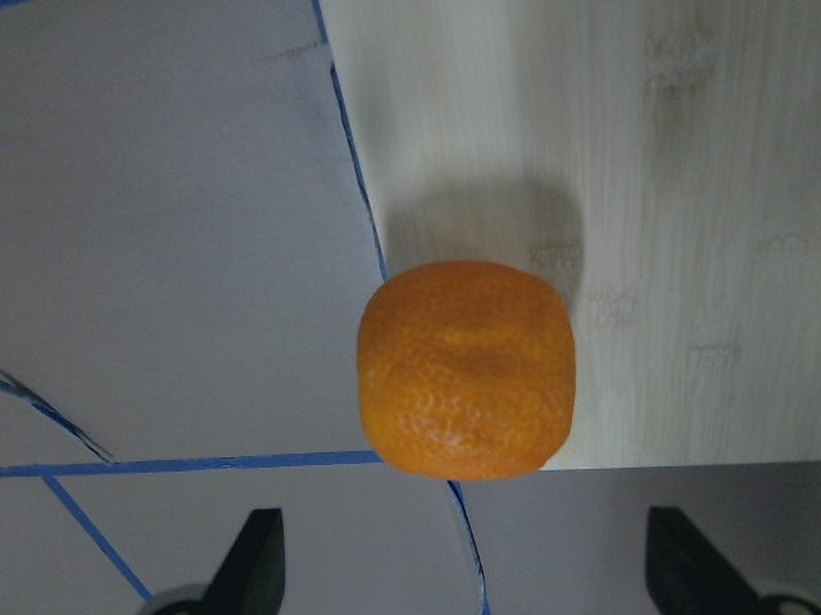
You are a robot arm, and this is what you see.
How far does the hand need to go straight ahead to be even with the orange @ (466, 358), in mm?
13
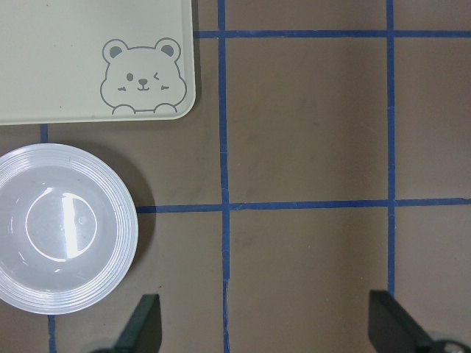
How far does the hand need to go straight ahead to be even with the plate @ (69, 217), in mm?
302
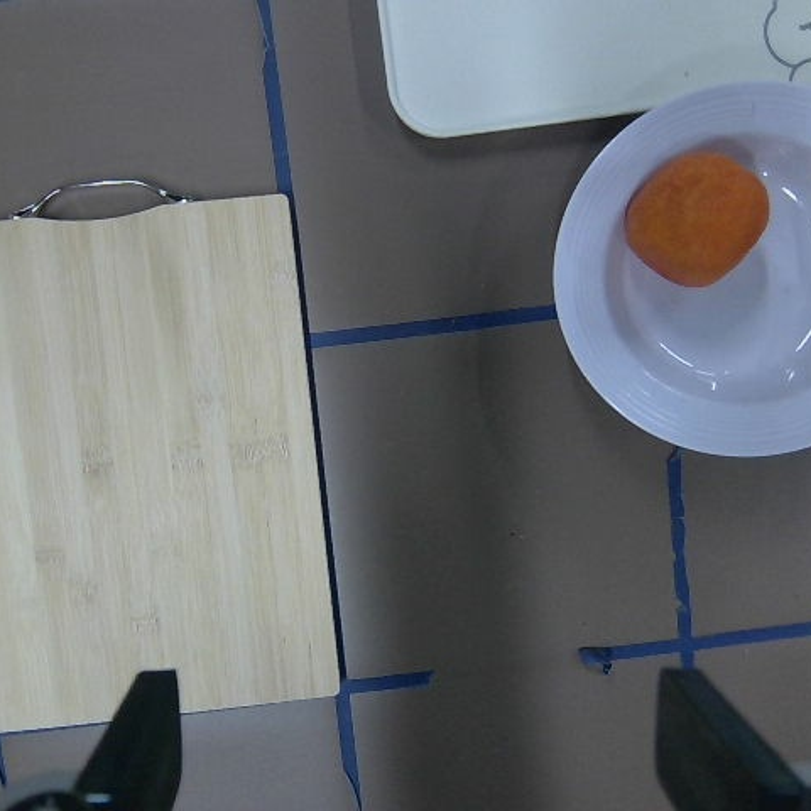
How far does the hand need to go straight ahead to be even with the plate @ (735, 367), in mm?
369
